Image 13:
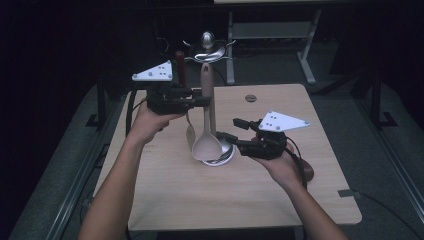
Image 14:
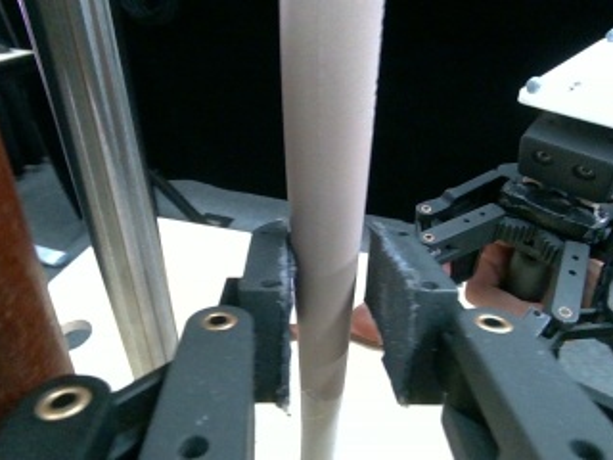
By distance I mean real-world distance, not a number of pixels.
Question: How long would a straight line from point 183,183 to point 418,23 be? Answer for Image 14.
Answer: 1.24 m.

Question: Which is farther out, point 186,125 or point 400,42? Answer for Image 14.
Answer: Point 186,125.

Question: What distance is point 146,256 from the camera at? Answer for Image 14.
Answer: 0.12 m.

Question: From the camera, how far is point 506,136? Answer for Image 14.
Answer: 1.26 m.

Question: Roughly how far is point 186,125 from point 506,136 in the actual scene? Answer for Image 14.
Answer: 1.13 m.

